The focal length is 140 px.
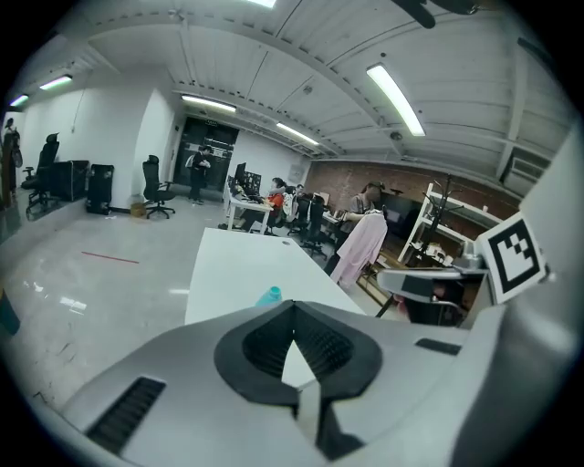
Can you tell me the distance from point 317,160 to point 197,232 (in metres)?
5.209

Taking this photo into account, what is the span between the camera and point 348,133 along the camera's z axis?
3159mm

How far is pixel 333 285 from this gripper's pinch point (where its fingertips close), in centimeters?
59.5

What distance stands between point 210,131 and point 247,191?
4.158m

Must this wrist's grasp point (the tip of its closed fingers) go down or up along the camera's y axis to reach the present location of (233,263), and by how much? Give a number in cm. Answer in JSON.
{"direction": "down", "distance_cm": 7.2}

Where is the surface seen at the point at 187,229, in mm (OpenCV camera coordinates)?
(-1989, -70, 2262)

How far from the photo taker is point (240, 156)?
183.51 inches

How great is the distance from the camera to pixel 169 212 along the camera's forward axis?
2.531 metres

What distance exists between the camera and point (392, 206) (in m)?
2.590

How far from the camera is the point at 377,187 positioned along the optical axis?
158.3 centimetres

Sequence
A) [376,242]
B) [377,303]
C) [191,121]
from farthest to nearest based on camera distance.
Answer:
[191,121]
[377,303]
[376,242]

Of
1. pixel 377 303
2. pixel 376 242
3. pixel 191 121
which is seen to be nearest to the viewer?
pixel 376 242

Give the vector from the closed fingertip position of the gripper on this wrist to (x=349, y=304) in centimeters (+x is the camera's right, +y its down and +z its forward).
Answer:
(23.3, 24.8, 41.0)

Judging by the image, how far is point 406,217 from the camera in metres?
2.324

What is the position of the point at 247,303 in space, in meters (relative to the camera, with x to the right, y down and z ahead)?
(-0.132, 0.212, 0.377)

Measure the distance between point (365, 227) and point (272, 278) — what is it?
1281 mm

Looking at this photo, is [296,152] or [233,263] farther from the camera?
[296,152]

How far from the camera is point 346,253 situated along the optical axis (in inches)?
58.17

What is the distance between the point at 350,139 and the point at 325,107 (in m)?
1.378

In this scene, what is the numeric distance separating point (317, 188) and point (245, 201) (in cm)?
397.1

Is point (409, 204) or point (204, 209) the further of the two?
point (204, 209)

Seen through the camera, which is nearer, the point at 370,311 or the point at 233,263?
the point at 233,263

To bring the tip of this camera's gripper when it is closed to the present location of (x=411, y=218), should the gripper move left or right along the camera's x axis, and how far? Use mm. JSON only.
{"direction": "right", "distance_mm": 2372}

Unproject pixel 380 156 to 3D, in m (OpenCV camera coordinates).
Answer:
(2.512, -2.192, 3.236)

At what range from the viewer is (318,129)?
11.763 ft

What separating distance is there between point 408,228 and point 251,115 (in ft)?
17.497

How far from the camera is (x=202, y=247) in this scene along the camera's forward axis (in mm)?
557
